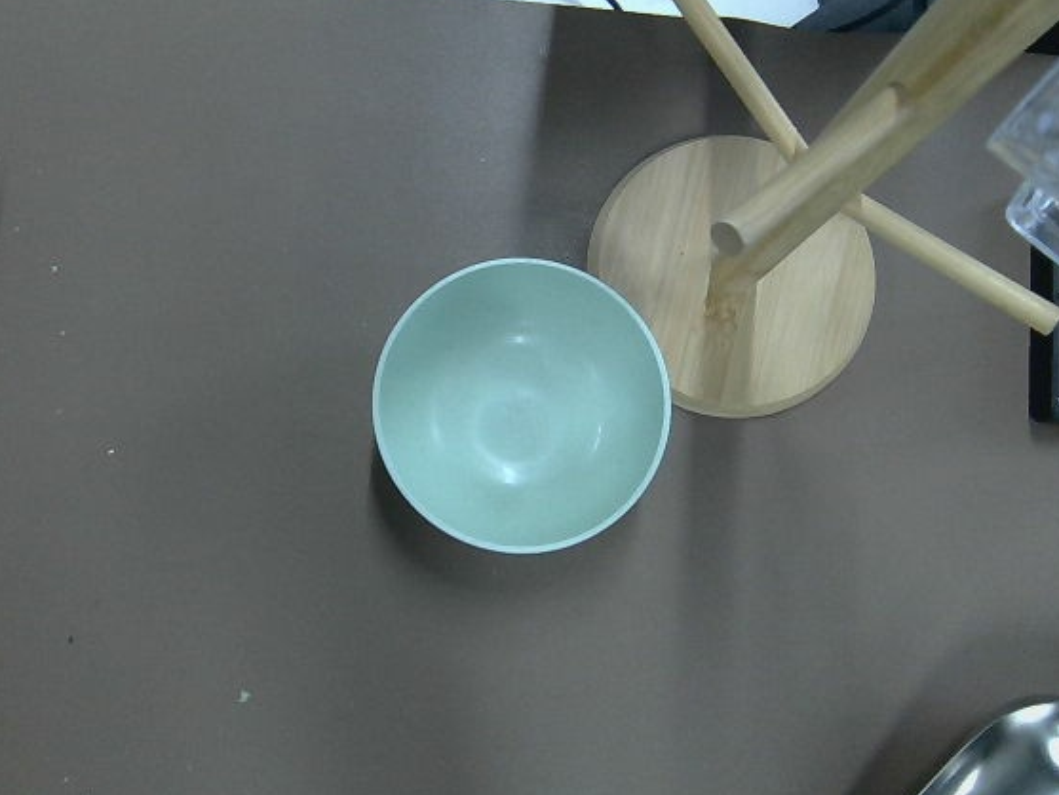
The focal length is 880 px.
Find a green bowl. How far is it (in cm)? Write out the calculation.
Position in the image: (519, 406)
Endpoints: (373, 406), (670, 406)
Size in the image = 670 - 373 = 297 px
Physical size ≈ 13.3 cm
Depth = focal length · physical size / size in the image = 880 · 13.3 / 297 = 39.4 cm
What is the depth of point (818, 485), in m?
0.45
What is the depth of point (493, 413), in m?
0.44
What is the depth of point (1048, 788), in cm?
40.2
